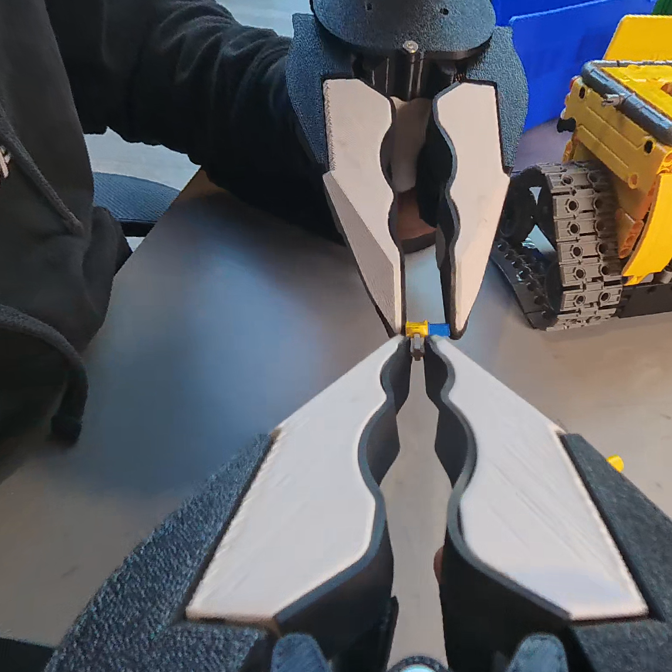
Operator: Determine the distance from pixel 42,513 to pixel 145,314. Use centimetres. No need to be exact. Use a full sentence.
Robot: Pixel 145,314 lies at a distance from pixel 42,513 of about 12 centimetres.
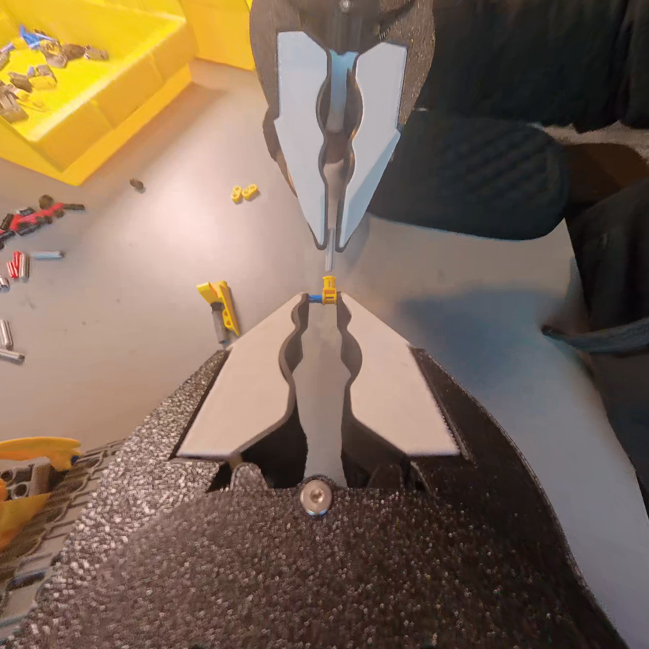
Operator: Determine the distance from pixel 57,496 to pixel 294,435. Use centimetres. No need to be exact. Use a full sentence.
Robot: Pixel 294,435 lies at a distance from pixel 57,496 of about 11 centimetres.
